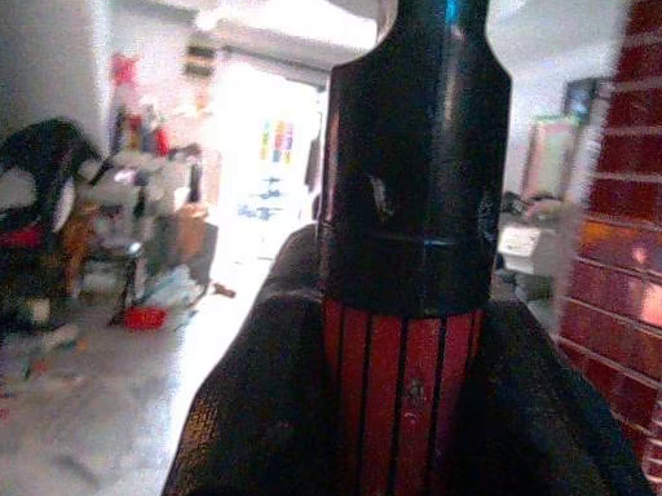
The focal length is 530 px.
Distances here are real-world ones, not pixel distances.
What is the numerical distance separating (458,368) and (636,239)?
22.00 inches

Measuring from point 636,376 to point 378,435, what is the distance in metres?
0.560

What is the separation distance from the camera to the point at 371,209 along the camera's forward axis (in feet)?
0.199

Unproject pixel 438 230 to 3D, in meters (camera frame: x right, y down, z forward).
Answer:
(0.012, -0.002, 0.060)

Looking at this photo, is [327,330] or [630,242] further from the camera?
[630,242]

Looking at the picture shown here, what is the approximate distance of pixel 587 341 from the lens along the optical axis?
0.587 m

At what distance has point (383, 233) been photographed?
60 millimetres

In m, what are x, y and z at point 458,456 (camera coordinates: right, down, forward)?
(0.017, 0.028, 0.070)

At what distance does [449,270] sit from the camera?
6.1cm

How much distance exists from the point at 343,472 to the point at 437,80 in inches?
1.98

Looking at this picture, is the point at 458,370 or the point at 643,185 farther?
the point at 643,185

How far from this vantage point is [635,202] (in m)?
0.539

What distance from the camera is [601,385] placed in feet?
1.840

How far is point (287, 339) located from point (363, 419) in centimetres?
1.4

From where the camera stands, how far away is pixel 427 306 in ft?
0.199

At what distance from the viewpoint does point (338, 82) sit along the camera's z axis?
0.065 metres

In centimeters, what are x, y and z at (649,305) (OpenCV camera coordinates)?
(32.0, 5.8, 51.6)

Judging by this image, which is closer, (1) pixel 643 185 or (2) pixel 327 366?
(2) pixel 327 366

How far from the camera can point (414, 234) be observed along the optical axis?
2.34 inches
